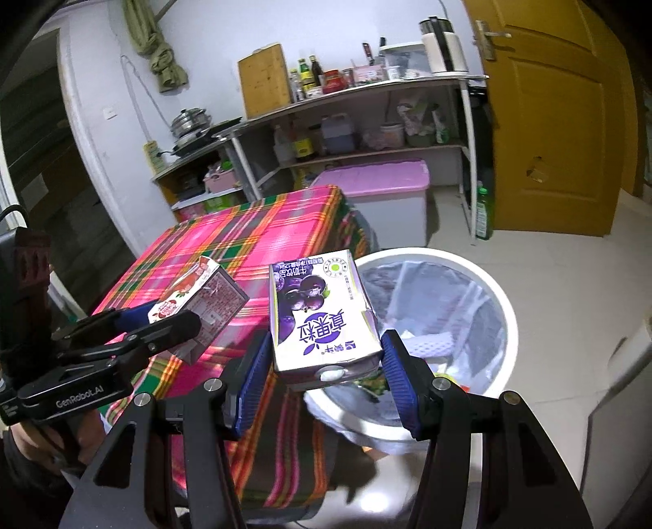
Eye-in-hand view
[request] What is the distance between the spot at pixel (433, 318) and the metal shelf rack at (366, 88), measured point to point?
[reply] 807 millimetres
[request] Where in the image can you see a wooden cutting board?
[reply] (265, 81)
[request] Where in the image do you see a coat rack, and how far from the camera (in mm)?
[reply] I'd need a view that shows the coat rack, and this one doesn't.
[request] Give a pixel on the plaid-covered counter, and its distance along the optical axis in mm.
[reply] (244, 240), 443 millimetres
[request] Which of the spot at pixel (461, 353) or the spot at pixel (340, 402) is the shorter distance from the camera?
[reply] It's the spot at pixel (340, 402).
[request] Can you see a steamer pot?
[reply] Yes.
